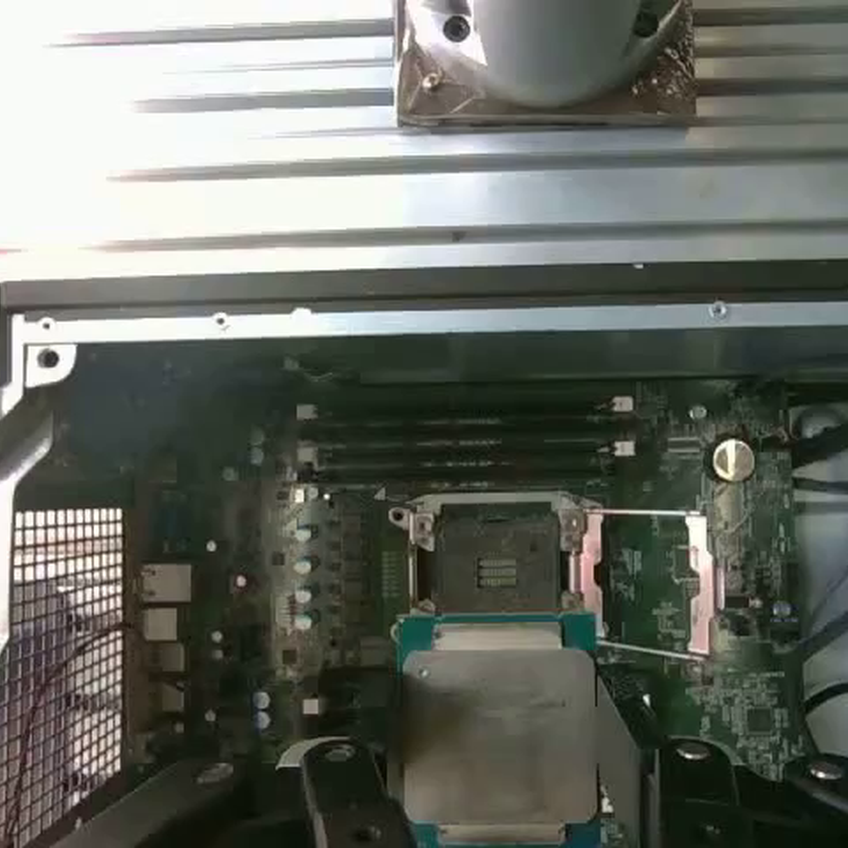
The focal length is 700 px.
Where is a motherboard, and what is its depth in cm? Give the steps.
Location: (347, 507)
Opposite edges: (154, 569), (794, 580)
Apparent span = √((794 − 154)² + (580 − 569)²) = 640 px
Actual span ≈ 29.5 cm
Distance from the camera = focal length × actual span ÷ apparent span = 700 × 29.5 ÷ 640 = 32.3 cm
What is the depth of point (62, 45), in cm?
38.4
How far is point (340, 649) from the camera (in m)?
0.333
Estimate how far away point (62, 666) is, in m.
0.255
